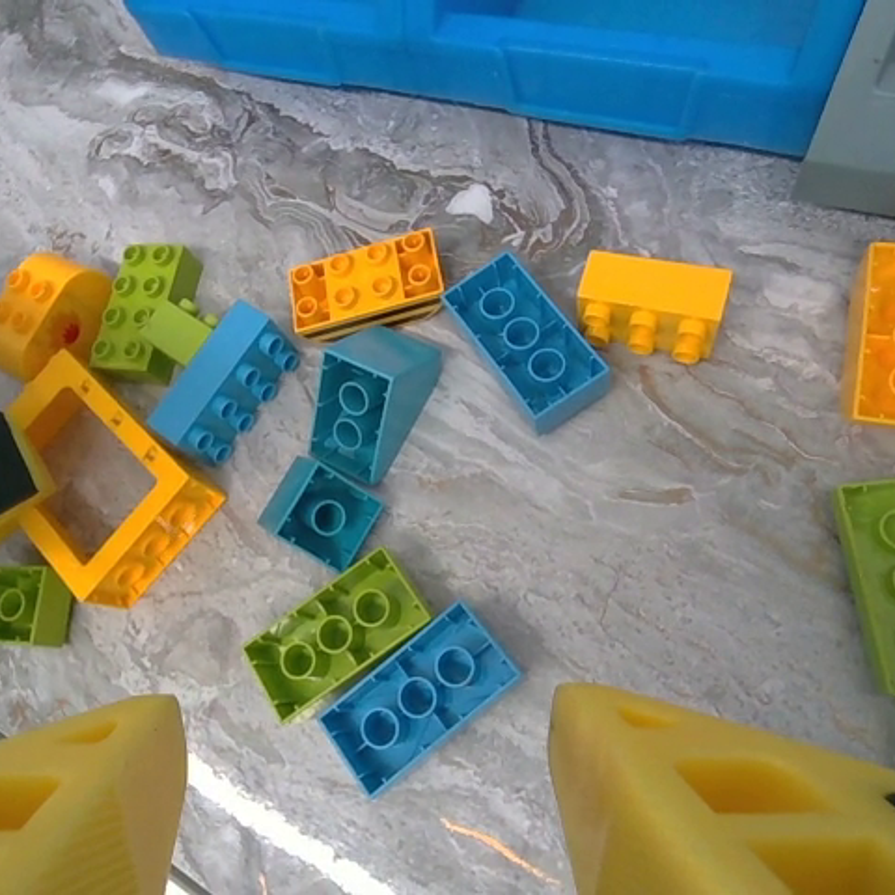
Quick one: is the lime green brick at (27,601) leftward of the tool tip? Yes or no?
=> Yes.
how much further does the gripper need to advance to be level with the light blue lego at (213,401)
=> 200 mm.
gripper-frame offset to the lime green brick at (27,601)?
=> The fingertips will meet the lime green brick at (27,601) after a gripper-frame move of 137 mm left, 113 mm down and 175 mm forward.
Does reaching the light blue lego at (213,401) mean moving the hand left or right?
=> Left, I think.
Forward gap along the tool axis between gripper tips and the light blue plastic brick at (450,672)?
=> 119 mm forward.
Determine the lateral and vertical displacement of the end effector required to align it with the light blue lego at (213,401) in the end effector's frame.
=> To line the gripper up with the light blue lego at (213,401) in its own frame, it should move 58 mm left and 35 mm down.
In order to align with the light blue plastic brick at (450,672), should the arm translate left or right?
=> Right, I think.
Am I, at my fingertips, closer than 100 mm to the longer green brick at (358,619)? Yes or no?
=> No.
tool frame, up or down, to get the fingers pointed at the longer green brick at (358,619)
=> In the gripper frame, the vertical direction toward the longer green brick at (358,619) is down.
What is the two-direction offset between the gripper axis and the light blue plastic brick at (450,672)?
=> Move the gripper 30 mm right and 100 mm down.
